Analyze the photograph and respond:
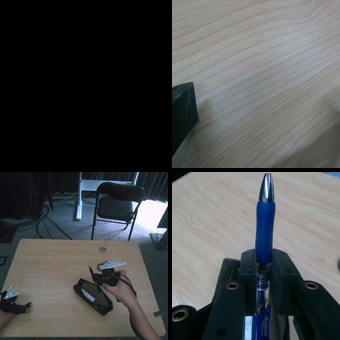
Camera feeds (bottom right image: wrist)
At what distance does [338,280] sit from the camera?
0.27 m

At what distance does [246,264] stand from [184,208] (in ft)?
1.26

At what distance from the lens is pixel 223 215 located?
0.37 m

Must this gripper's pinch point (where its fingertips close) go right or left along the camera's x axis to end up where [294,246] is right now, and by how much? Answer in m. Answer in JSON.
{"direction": "right", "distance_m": 0.075}

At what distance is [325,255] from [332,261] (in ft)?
0.05

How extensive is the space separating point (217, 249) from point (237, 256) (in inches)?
1.96

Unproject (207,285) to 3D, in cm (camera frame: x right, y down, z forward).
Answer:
(-9.0, 5.5, 27.7)

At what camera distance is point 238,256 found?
306mm

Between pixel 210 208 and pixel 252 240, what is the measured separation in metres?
0.15

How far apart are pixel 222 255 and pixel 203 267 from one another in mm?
44

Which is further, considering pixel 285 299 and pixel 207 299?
pixel 207 299

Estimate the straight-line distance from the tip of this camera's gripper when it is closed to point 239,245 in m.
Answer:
0.21

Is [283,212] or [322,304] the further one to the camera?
[283,212]

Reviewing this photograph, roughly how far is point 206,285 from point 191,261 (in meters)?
0.07

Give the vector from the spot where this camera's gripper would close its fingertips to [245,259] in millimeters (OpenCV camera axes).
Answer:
(-10, -4, -20)

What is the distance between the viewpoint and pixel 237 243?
0.32m

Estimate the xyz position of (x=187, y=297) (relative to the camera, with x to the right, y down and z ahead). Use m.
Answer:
(-0.123, 0.075, 0.268)

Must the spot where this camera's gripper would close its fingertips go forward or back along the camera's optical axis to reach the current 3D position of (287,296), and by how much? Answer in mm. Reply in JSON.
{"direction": "back", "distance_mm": 34}

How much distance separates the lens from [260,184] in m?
0.42

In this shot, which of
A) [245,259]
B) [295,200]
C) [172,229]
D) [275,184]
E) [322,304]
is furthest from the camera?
[275,184]

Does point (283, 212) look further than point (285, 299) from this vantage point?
Yes

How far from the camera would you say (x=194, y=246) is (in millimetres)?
327

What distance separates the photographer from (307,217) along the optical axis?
1.147ft

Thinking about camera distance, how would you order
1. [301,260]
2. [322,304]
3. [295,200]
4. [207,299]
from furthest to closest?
[295,200]
[301,260]
[207,299]
[322,304]

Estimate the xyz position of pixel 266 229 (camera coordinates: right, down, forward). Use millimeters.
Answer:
(6, -17, 98)

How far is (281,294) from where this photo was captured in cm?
7.9

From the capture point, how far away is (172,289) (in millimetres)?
277
